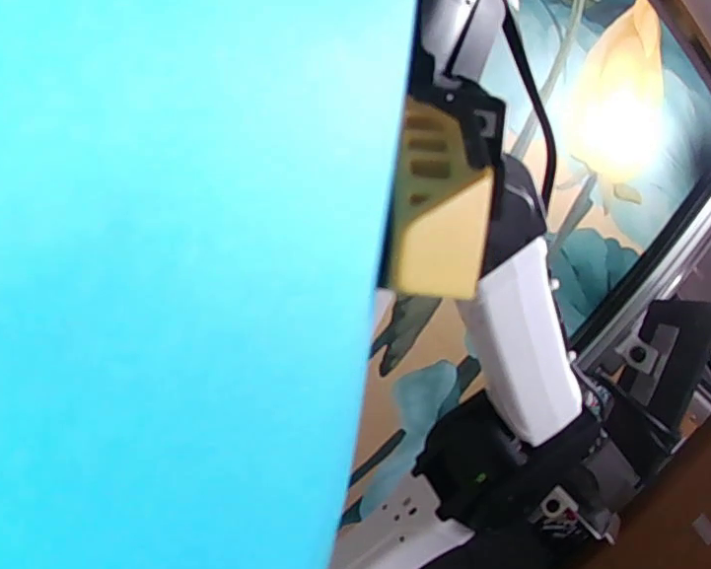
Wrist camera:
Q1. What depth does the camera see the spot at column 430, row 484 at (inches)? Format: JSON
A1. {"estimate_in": 18.7}

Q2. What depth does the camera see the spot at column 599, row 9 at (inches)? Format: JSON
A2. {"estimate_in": 28.9}

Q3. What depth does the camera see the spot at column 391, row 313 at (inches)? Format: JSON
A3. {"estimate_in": 31.8}

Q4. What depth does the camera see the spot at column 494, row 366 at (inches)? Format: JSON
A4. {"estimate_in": 15.5}

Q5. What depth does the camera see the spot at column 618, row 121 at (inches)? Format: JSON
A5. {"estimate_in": 31.0}

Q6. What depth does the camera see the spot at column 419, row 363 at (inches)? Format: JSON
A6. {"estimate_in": 32.9}

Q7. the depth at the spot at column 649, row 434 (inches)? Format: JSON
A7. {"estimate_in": 26.8}

